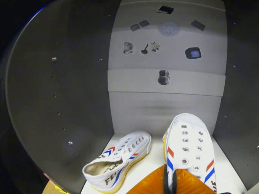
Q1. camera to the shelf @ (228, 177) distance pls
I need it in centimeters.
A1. 13.6

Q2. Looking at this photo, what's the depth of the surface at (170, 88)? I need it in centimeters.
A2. 31.6

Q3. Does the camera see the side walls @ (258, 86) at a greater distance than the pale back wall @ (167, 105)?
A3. no

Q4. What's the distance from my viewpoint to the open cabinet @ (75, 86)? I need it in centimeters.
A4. 22.5

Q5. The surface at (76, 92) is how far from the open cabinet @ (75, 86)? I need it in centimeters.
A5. 1.3

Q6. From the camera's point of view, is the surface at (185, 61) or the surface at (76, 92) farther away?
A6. surface at (185, 61)

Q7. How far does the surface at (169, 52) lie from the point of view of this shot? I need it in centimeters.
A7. 30.2

